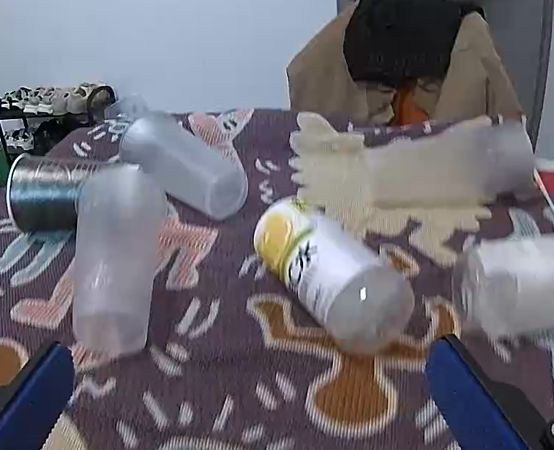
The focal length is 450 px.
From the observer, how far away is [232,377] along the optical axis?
290mm

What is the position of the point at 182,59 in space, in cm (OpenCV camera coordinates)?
(-40.7, -72.0, 181.6)

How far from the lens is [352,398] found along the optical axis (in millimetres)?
272

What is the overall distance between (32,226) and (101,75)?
68.77 inches

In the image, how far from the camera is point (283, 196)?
0.491 metres

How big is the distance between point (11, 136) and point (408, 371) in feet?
7.449

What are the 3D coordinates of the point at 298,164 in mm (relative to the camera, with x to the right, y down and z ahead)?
(27, -75, 553)

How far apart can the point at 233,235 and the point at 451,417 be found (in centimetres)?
34.8

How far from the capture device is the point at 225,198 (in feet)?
1.468

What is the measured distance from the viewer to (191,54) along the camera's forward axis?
1.796m

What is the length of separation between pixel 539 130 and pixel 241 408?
1.910m

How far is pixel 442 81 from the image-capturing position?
2.928ft

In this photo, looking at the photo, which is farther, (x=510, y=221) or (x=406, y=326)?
(x=510, y=221)

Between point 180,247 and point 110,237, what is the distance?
9.1 centimetres

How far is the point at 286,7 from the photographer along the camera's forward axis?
1.626 metres

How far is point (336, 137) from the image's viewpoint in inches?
22.32

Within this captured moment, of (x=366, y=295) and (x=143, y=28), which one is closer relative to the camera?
(x=366, y=295)

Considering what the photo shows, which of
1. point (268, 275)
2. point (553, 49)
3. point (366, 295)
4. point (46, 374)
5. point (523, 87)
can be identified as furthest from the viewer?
point (523, 87)

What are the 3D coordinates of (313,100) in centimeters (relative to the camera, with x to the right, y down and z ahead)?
(9.5, -31.4, 110.2)

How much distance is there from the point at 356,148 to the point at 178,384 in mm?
380

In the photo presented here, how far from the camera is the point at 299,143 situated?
575mm

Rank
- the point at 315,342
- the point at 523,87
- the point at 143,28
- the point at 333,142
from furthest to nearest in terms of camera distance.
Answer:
the point at 143,28
the point at 523,87
the point at 333,142
the point at 315,342

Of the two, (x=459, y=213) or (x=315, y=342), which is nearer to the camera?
(x=315, y=342)
